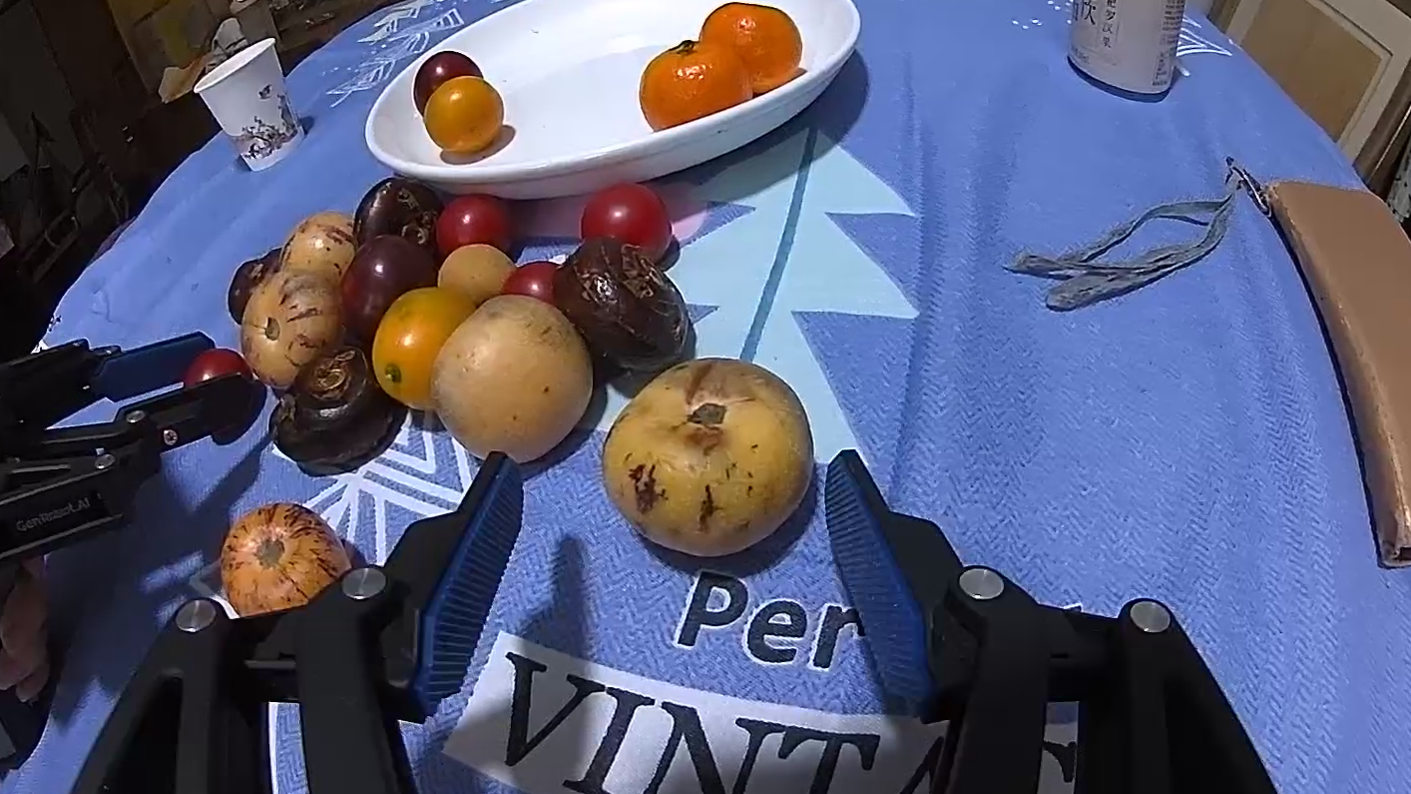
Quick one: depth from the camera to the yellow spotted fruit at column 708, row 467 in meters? roughly 0.113 m
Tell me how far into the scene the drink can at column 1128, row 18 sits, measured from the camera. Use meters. roughly 0.217 m
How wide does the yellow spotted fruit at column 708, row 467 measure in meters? roughly 0.044 m
